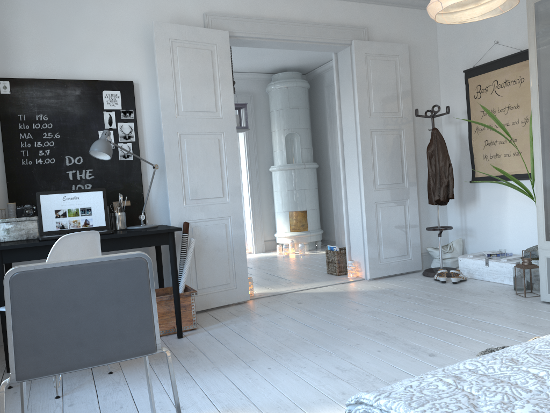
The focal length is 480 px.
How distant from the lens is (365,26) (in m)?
4.70

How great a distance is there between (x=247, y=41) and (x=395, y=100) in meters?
1.60

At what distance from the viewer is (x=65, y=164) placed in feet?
11.7

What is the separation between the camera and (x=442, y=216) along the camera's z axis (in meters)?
5.20

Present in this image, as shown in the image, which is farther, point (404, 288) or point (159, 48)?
point (404, 288)

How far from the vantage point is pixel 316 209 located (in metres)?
7.35

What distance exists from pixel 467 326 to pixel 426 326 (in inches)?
9.9

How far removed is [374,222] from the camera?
4721 mm

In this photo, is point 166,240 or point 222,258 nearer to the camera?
point 166,240

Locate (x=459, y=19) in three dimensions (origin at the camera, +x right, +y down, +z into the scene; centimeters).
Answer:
(77, -82, 199)

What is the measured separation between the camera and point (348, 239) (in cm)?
502

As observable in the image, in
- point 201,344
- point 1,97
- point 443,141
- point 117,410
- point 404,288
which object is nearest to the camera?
point 117,410

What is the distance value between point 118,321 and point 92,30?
2931 millimetres

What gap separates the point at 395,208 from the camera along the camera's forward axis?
4.83 meters

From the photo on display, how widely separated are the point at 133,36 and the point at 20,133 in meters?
1.16

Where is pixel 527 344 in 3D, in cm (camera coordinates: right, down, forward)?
(53, 27, 101)

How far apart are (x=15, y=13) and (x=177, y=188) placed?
1708mm

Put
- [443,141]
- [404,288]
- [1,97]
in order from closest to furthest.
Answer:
[1,97]
[404,288]
[443,141]

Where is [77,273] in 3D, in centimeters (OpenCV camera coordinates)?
(-60, 18, 145)

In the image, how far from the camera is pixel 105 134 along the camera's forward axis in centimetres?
329

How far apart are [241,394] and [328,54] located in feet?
18.0

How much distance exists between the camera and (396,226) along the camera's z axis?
483 cm
